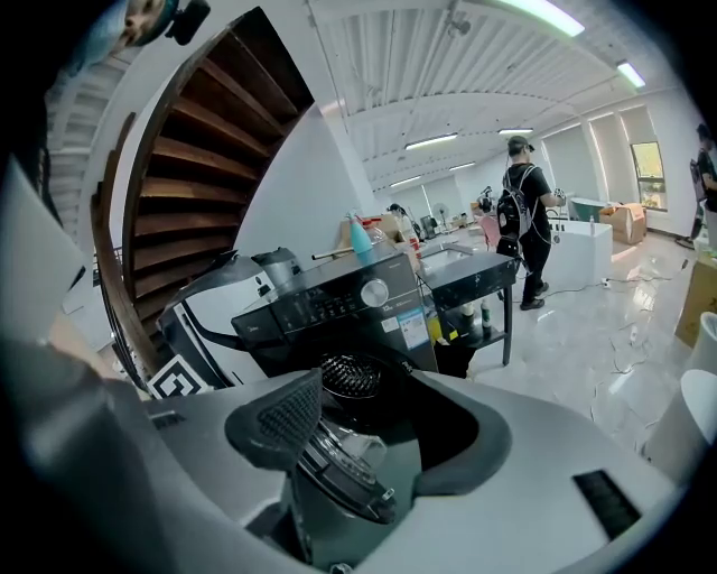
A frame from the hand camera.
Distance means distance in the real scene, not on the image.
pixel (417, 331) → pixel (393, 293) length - 13cm.
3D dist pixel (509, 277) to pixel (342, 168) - 179cm.
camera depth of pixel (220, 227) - 139cm.
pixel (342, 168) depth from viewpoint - 158cm.
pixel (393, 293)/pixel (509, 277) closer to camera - Pixel (393, 293).
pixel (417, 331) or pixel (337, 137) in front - Pixel (417, 331).
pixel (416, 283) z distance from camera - 40cm.
